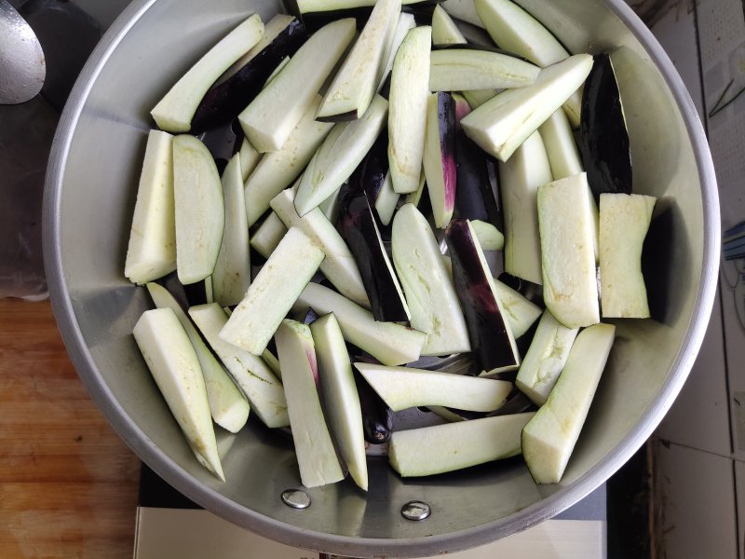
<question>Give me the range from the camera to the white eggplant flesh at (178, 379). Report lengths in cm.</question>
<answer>36.4 cm.</answer>
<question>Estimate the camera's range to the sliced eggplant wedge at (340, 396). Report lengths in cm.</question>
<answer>36.8 cm.</answer>
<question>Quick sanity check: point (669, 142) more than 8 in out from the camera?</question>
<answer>Yep.</answer>
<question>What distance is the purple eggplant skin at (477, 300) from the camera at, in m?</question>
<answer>0.378 m.</answer>
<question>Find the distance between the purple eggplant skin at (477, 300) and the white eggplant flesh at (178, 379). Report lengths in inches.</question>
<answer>5.5 in.</answer>
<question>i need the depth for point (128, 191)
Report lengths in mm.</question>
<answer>399 mm.</answer>
